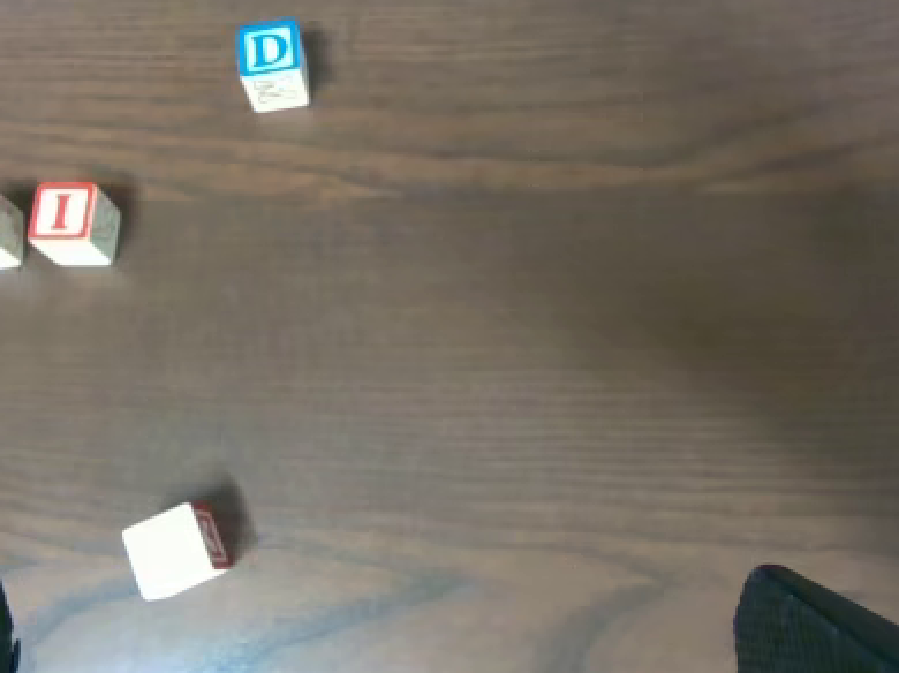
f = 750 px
Query: How wide is the red-faced cube at (74, 215) where the fingers would close on it? Roughly is fine.
Result: 40 mm
Query: If I'm looking through this camera, how far away is the red-faced cube at (74, 215)? Roughly is fine.
Result: 349 mm
